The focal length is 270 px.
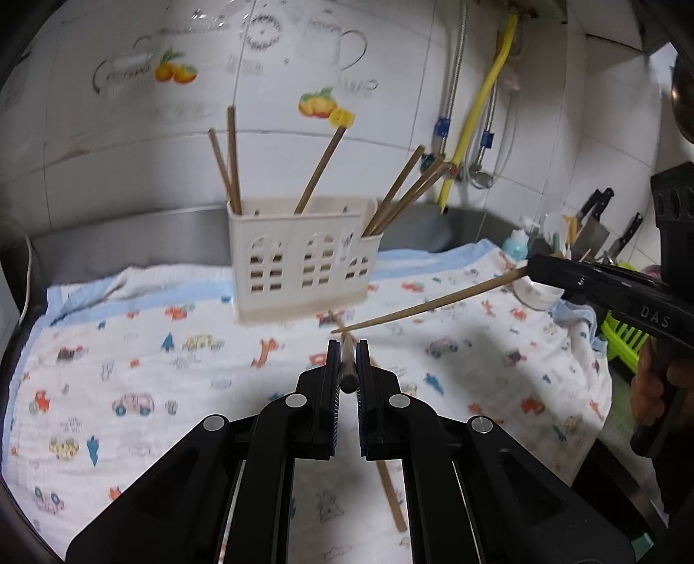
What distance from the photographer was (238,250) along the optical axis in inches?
10.36

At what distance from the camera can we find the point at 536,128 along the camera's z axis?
470mm

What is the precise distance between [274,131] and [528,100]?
0.639 metres

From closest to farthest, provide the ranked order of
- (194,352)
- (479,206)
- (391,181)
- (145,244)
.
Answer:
1. (194,352)
2. (145,244)
3. (391,181)
4. (479,206)

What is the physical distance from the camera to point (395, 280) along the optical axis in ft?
1.544

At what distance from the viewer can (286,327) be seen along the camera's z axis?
0.324 meters

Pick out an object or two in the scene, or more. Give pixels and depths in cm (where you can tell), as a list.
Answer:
- green rack (625, 334)
- cream utensil holder (303, 264): 30.5 cm
- cartoon-print cloth (129, 369): 20.8 cm

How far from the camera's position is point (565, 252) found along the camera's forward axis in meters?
0.507

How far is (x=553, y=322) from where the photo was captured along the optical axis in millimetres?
436

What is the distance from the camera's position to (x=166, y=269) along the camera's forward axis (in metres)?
0.323

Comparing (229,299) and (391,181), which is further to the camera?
(391,181)

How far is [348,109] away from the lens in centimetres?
37.6

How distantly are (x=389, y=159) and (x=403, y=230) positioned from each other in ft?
0.497

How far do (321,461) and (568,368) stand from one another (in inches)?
16.36

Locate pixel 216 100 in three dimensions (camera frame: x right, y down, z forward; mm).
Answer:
(-185, -252, 275)

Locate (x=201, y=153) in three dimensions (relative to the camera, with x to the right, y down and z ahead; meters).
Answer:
(-0.213, -0.182, 0.308)

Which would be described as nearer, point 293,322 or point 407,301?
point 293,322

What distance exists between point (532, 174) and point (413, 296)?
0.475m
